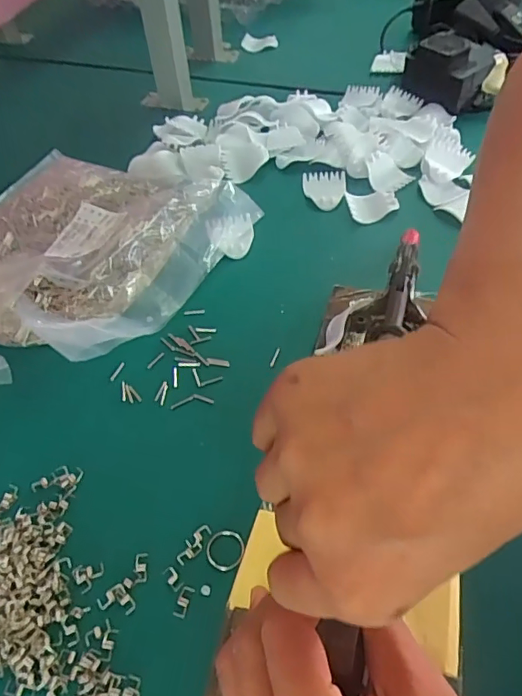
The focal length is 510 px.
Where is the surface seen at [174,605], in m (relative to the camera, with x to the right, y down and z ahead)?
(-0.045, 0.132, 0.264)

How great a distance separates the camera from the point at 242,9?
2.426 feet

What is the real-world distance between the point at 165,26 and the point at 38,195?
0.221 meters

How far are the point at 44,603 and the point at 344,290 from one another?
27.6 cm

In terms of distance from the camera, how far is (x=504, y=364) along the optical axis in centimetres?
14.4

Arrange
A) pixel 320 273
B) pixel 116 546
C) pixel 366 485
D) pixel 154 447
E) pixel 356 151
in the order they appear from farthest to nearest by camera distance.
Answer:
pixel 356 151 → pixel 320 273 → pixel 154 447 → pixel 116 546 → pixel 366 485

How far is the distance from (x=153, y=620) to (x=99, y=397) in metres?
0.147

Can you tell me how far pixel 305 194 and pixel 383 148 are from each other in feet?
0.289

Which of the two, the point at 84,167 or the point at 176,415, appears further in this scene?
the point at 84,167

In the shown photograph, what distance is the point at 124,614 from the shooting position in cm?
26.4

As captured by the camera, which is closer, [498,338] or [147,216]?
[498,338]

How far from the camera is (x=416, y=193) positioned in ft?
1.533

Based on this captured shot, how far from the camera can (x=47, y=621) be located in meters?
0.260

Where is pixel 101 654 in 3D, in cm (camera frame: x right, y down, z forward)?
(-7.8, 15.0, 25.2)

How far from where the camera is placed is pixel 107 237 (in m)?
0.429

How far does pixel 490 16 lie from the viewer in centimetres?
61.4

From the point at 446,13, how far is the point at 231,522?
27.00 inches

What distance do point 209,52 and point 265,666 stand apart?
0.697 meters

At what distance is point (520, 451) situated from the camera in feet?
0.456

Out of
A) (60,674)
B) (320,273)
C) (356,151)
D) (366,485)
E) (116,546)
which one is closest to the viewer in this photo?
(366,485)

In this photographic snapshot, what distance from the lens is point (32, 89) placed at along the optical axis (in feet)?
2.298

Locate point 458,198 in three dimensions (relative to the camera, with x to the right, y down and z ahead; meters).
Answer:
(0.175, -0.132, 0.456)

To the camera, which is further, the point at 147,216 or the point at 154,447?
the point at 147,216
